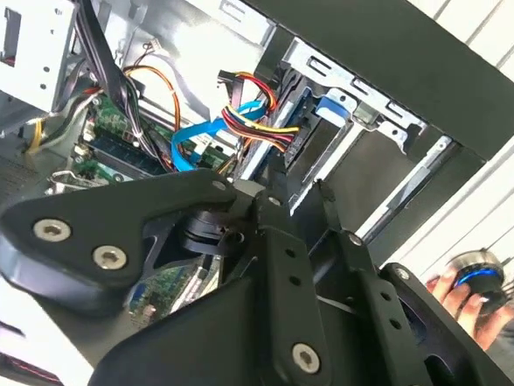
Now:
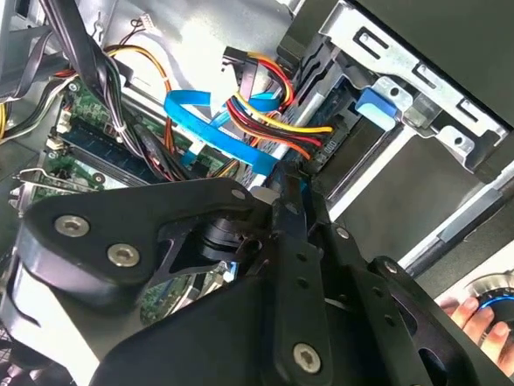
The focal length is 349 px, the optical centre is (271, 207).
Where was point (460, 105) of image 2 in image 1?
[388, 106]
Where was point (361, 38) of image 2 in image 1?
[312, 63]
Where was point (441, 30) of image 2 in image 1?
[365, 55]
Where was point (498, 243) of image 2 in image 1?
[432, 209]
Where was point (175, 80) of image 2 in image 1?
[180, 92]
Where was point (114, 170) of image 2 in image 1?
[132, 170]
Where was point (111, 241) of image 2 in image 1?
on the gripper
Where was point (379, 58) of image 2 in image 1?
[326, 76]
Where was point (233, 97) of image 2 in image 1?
[226, 107]
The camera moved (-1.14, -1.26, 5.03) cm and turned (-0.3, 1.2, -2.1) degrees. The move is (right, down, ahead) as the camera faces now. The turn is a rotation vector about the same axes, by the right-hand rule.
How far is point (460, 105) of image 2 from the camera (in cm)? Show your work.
Same point in image 1: (388, 106)
Lens distortion: small
With the camera's turn undone = (388, 106) rotated by (0.3, -1.2, 2.1) degrees = (384, 109)
Parallax in x = 384 - 460 = -76 px
Pixels from centre = 384 - 271 = 113 px
Depth = (focal length × move right - pixels from centre × move ahead) / parallax = (349 × (-1.14) - 113 × 5.03) / (-76) = (-397.86 - 568.39) / (-76) = -966.25 / (-76) = 12.7 cm
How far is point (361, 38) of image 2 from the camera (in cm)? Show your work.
Same point in image 1: (312, 63)
Lens distortion: small
With the camera's turn undone = (312, 63) rotated by (0.3, -1.2, 2.1) degrees = (310, 63)
Parallax in x = 310 - 361 = -51 px
Pixels from centre = 310 - 271 = 39 px
Depth = (focal length × move right - pixels from centre × move ahead) / parallax = (349 × (-1.14) - 39 × 5.03) / (-51) = (-397.86 - 196.17) / (-51) = -594.03 / (-51) = 11.6 cm
